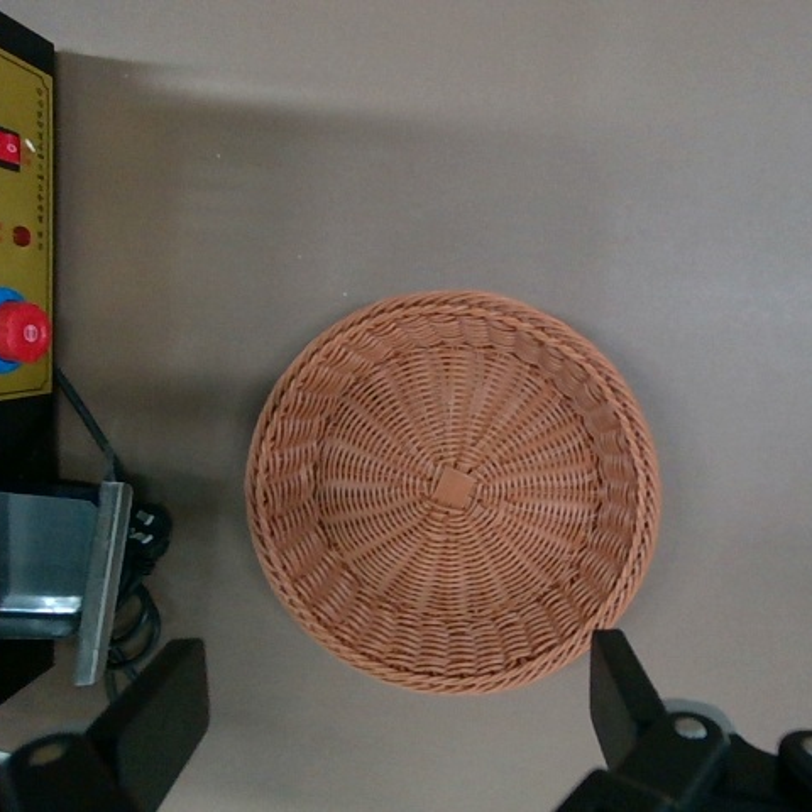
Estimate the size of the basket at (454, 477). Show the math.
Real size ≈ 29.0 cm
Edges: (246, 492), (658, 492)
Size in the image = 658 - 246 = 412 px
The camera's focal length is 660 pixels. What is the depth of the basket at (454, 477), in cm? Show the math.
Distance = focal length * real size / size in the image = 660 * 29.0 / 412 = 46.5 cm
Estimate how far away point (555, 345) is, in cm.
44.2
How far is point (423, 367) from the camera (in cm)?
48.8
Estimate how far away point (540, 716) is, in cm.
53.8
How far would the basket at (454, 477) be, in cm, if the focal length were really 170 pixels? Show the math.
Distance = focal length * real size / size in the image = 170 * 29.0 / 412 = 12.0 cm
